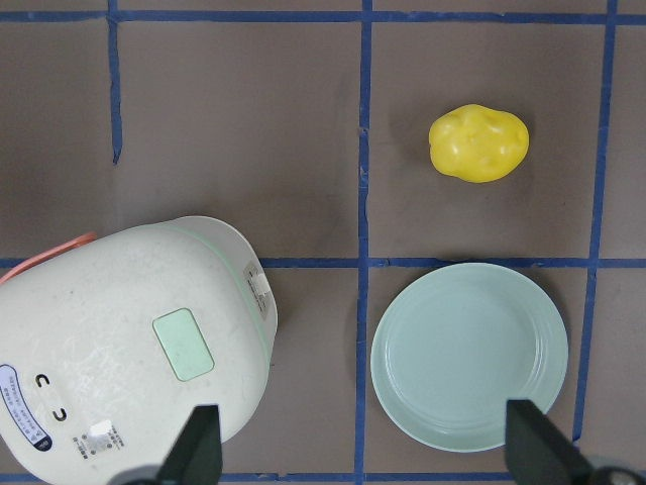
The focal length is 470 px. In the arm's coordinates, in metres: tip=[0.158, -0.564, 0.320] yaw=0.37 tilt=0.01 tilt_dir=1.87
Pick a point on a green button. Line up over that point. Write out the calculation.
Green button: at (178, 332)
Going straight down, the gripper lands at: (337, 272)
Offset right in the image ≈ -0.107 m
Offset up in the image ≈ -0.009 m
Image right, in the arm's axes = (cos(yaw), sin(yaw)) = (cos(0.37), sin(0.37)) = (0.932, 0.362)
Image up, in the arm's axes = (-sin(yaw), cos(yaw)) = (-0.362, 0.932)
Move = offset right × image right + offset up × image up = -0.107 × (0.932, 0.362) + (-0.009) × (-0.362, 0.932) = (-0.096, -0.047) m
Target = tip + move = (0.158, -0.564) + (-0.096, -0.047) = (0.062, -0.611) m
Length of the move = √((-0.096)² + (-0.047)²) = 0.107 m
Lined up already (within 0.02 m)? 0.107 ≥ 0.02, so no
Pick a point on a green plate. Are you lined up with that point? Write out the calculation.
Green plate: at (471, 338)
Going straight down, the gripper lands at: (337, 272)
Offset right in the image ≈ 0.140 m
Offset up in the image ≈ -0.073 m
Image right, in the arm's axes = (cos(yaw), sin(yaw)) = (cos(0.37), sin(0.37)) = (0.932, 0.362)
Image up, in the arm's axes = (-sin(yaw), cos(yaw)) = (-0.362, 0.932)
Move = offset right × image right + offset up × image up = 0.140 × (0.932, 0.362) + (-0.073) × (-0.362, 0.932) = (0.157, -0.017) m
Target = tip + move = (0.158, -0.564) + (0.157, -0.017) = (0.315, -0.581) m
Length of the move = √(0.157² + (-0.017)²) = 0.158 m
Lined up (within 0.02 m)? 0.158 ≥ 0.02, so no
